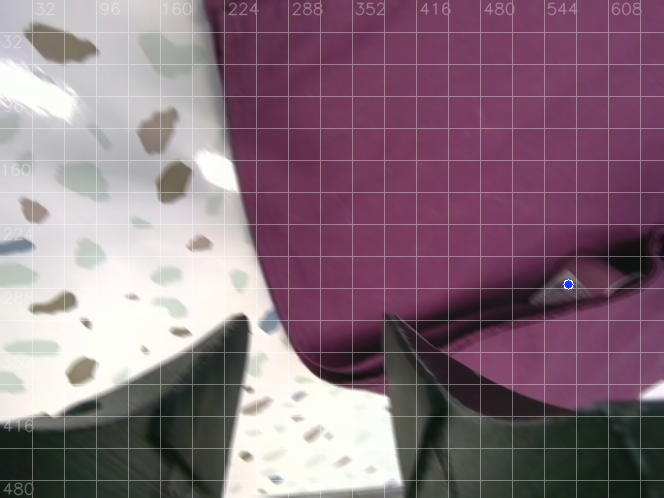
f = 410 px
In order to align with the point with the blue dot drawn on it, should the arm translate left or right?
Going by the photo, right.
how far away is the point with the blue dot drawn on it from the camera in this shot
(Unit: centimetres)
The point with the blue dot drawn on it sits about 31.6 cm away.
